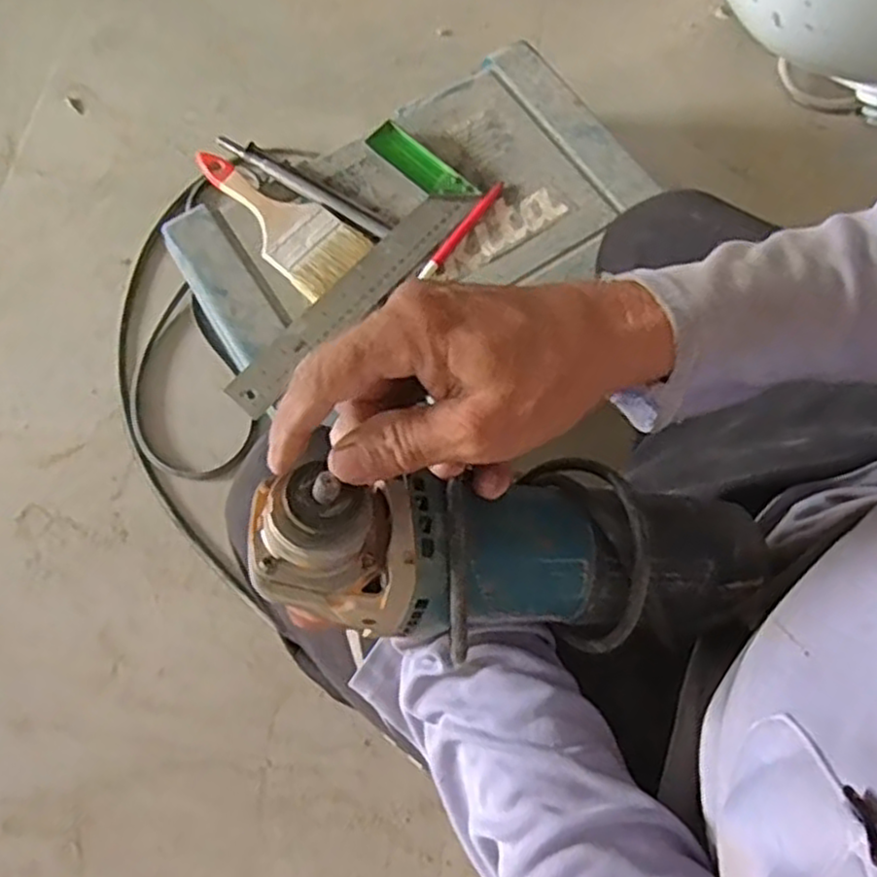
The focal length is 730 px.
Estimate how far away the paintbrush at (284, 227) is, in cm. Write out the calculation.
Edges: (197, 151), (337, 282)
Actual size across the view ≈ 17.9 cm
Size in pixels = √((337 − 197)² + (282 − 151)²) = 192 px
Distance = focal length × actual size / size in pixels = 730 × 17.9 / 192 = 68.1 cm
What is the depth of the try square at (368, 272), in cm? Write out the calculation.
Edges: (252, 147), (254, 417)
Actual size across the view ≈ 24.9 cm
Size in pixels = √((254 − 252)² + (417 − 147)²) = 270 px
Distance = focal length × actual size / size in pixels = 730 × 24.9 / 270 = 67.3 cm
